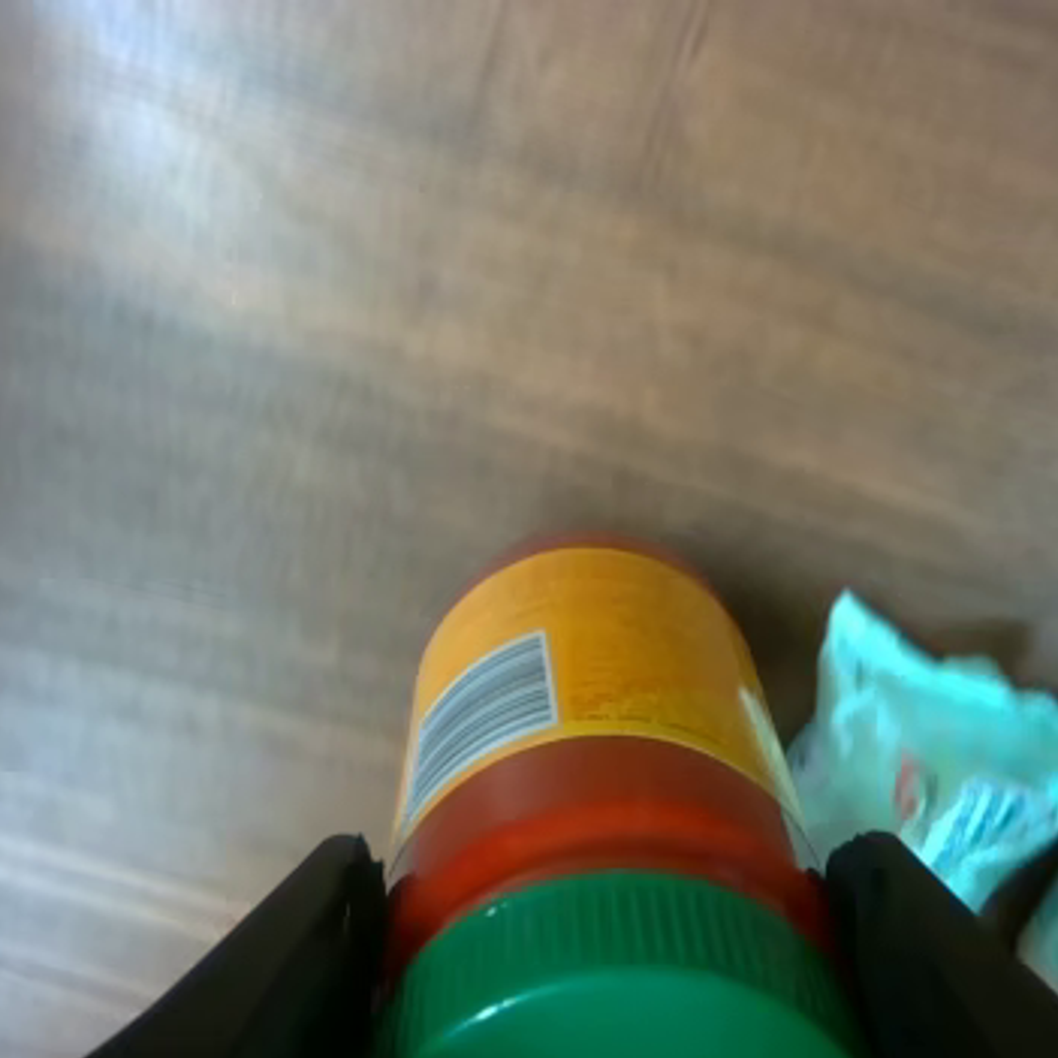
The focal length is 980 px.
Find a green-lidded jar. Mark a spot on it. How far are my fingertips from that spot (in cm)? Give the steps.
Where the fingertips would meet: at (605, 891), depth ~ 9.5 cm
Green-lidded jar: at (622, 975), depth ~ 6.8 cm
Ahead = object depth - fingertip depth = 6.8 - 9.5 = -2.7 cm
Right of the fingertips ~ 0.1 cm
Down from the fingertips ~ -0.4 cm
Distance = sqrt(ahead**2 + right**2 + down**2) = sqrt((-2.7)**2 + 0.1**2 + (-0.4)**2) = 2.7 cm
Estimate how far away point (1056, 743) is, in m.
0.221
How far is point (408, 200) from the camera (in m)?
0.208
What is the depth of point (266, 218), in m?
0.207
